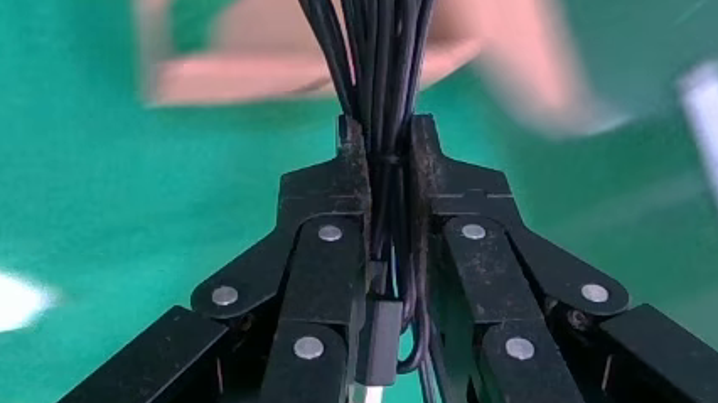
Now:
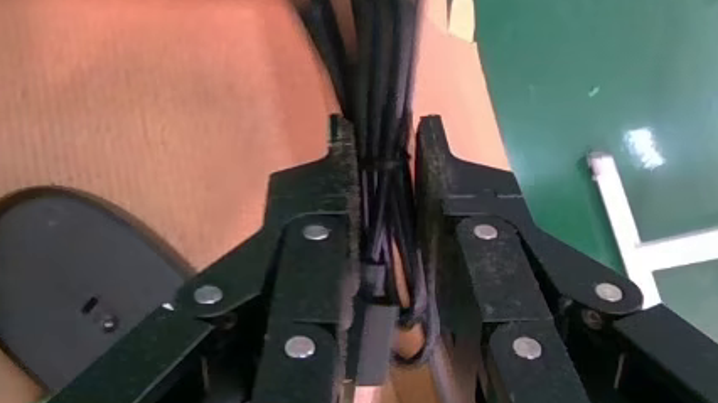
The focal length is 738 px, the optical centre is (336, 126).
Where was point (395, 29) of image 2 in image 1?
on the gripper
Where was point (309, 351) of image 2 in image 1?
on the gripper
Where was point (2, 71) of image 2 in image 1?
out of view
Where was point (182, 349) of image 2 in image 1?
on the gripper
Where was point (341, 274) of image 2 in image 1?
on the gripper
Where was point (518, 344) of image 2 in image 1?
on the gripper
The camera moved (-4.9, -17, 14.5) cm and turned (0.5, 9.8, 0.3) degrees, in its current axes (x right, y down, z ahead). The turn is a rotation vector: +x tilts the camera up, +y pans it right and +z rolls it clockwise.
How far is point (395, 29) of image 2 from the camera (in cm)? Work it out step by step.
Same point in image 1: it moves with the camera, so can't triangulate
Depth by eye ≈ 15.0 cm
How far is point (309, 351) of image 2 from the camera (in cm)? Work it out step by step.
Same point in image 1: it moves with the camera, so can't triangulate
Depth by eye ≈ 8.7 cm
